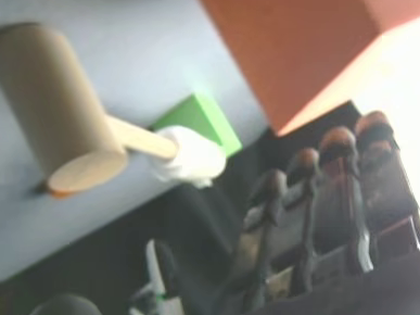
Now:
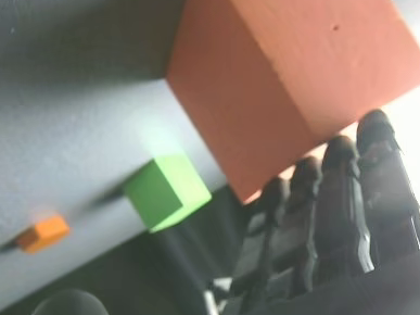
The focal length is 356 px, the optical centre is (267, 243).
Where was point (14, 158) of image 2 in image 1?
hidden
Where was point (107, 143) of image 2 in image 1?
[136, 73]
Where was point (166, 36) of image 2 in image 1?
out of view
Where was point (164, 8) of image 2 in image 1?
out of view
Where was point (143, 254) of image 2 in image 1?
[173, 211]
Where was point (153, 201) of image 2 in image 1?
hidden
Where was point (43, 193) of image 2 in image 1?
hidden
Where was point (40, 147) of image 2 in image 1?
hidden
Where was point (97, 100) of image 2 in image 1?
[124, 12]
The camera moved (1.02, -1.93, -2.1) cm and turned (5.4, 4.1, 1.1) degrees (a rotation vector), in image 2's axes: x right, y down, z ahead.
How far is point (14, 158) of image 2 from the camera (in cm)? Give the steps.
Same point in image 1: hidden, so can't triangulate
Depth by eye ≈ 23.0 cm
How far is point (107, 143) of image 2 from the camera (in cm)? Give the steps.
Same point in image 1: (136, 73)
Lens distortion: small
Corrected for the turn = (136, 73) rotated by (-5.4, -4.1, -1.1) degrees = (109, 111)
Disparity in y = 111 − 143 = -32 px
Pixels from centre = 111 − 243 = -132 px
Depth = (focal length × move down − pixels from centre × move ahead) / disparity = (356 × (-1.93) − (-132) × (-2.1)) / (-32) = (-687.08 − 277.2) / (-32) = -964.28 / (-32) = 30.1 cm
